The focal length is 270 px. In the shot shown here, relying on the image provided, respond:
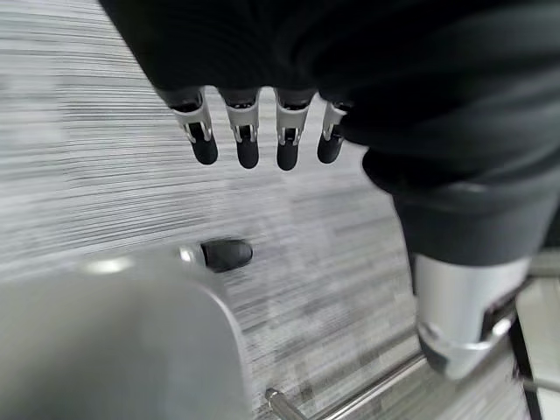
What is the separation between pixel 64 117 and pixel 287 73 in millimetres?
677

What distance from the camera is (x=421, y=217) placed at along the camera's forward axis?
0.081 meters

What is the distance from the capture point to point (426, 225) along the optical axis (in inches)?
3.25

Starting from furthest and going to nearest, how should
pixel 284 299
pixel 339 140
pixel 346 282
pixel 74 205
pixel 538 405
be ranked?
pixel 538 405, pixel 346 282, pixel 284 299, pixel 74 205, pixel 339 140

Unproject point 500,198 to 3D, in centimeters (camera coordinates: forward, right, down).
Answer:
(6.6, 5.2, -0.7)

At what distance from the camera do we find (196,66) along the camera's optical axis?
3.19 inches

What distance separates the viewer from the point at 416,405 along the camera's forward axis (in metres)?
0.811

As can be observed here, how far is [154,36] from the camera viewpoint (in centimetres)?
7.0

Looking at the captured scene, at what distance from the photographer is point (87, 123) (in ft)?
1.868

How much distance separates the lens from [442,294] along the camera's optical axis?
105mm

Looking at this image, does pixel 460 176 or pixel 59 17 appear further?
pixel 59 17

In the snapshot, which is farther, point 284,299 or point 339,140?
point 284,299

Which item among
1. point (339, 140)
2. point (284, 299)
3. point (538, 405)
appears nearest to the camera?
point (339, 140)

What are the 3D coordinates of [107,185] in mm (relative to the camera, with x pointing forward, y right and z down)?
(564, -366, -85)

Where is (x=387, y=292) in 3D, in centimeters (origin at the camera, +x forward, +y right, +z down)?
(83.4, 31.3, 20.3)

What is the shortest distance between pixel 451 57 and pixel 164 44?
68 mm

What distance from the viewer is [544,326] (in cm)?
100.6

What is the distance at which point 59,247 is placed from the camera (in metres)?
0.512

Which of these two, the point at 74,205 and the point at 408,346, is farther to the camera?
the point at 408,346

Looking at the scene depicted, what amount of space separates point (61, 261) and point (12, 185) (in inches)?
6.47

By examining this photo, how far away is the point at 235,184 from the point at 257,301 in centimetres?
29.3

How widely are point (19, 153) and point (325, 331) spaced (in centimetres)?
76.6

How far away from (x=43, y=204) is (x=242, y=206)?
0.386 meters
